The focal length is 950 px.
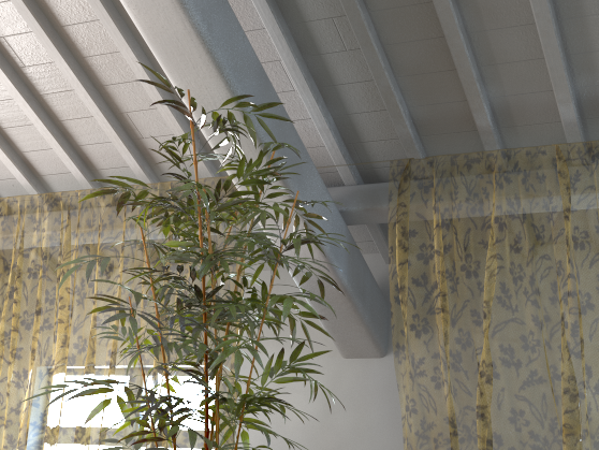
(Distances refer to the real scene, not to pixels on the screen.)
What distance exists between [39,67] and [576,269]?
6.97m

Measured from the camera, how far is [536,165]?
36.4ft

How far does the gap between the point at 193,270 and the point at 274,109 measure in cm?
111

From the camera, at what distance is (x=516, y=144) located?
4854 mm

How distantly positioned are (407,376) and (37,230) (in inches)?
239

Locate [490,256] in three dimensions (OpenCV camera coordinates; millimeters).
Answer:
(3273, 536, 16163)

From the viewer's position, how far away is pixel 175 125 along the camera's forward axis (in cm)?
533

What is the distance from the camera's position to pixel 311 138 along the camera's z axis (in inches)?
206

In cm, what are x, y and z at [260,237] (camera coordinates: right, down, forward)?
(-16, 5, 403)

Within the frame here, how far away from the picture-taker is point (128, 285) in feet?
46.6

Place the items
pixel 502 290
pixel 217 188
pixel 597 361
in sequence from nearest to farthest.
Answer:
pixel 217 188, pixel 597 361, pixel 502 290

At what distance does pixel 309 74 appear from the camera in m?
4.85

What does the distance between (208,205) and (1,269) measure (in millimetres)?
11764

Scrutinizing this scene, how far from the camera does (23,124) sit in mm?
5781

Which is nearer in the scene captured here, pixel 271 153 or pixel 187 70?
pixel 187 70

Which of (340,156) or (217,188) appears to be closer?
(217,188)

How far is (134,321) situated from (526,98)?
7.30ft

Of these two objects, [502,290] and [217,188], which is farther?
[502,290]

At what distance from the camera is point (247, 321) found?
3.85 m

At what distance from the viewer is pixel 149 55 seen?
16.6 ft

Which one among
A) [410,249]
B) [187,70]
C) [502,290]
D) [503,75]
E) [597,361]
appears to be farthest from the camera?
[410,249]

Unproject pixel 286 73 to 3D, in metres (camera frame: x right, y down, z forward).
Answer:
(-0.07, -0.78, 4.90)

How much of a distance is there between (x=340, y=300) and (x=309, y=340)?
1.32 meters
